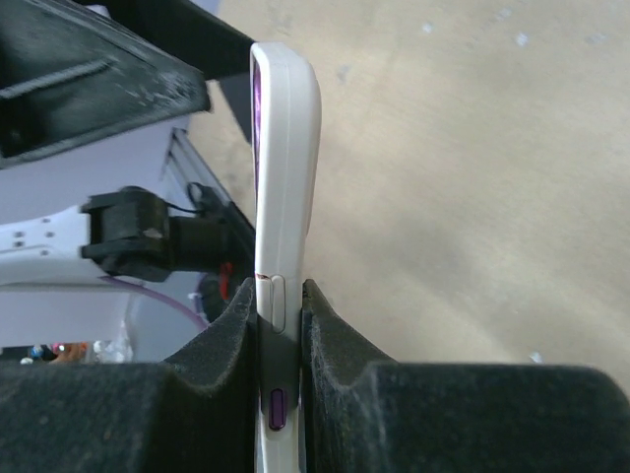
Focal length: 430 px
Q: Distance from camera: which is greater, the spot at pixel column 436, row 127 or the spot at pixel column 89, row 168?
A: The spot at pixel column 89, row 168 lies farther out.
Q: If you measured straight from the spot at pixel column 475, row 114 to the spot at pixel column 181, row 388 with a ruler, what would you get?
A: I'd say 25.2 cm.
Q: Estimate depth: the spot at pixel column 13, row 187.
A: Around 60.6 cm.
